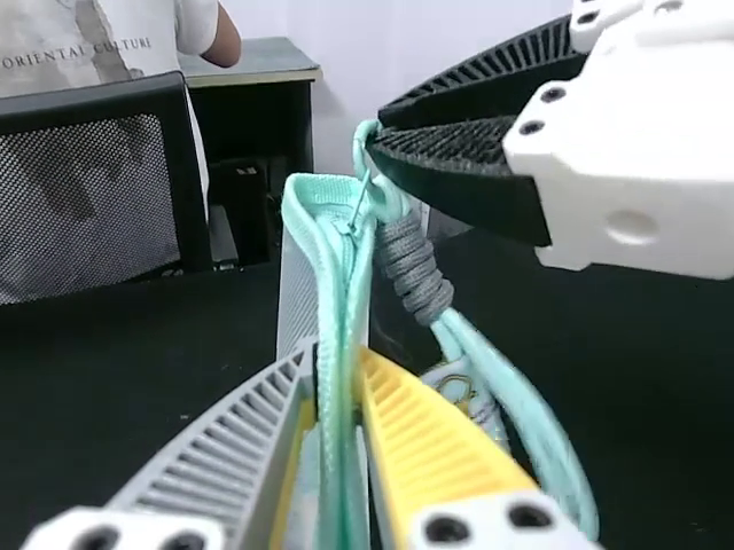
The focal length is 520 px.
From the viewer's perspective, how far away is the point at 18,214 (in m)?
0.579

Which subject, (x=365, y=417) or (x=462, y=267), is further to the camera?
(x=462, y=267)

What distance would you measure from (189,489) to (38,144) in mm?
574

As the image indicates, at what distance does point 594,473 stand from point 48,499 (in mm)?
324

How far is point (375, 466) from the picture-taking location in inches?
3.57

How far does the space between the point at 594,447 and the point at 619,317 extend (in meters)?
0.148

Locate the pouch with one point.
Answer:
[314,230]

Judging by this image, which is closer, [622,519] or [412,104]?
[412,104]

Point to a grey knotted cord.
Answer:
(411,268)

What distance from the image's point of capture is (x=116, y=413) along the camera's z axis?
0.353m

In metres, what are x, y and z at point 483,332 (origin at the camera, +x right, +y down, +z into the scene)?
(0.105, 0.053, 0.427)

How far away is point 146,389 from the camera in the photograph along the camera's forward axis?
37.2 cm

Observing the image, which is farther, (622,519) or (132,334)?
(132,334)

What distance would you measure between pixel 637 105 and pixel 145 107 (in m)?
0.557

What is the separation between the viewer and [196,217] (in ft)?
2.244

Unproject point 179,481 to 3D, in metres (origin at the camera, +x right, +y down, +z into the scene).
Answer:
(-0.028, 0.034, 0.082)

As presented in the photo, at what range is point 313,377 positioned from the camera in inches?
4.42

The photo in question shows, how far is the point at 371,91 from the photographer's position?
1.577 meters

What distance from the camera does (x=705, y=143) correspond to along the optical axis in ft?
0.303
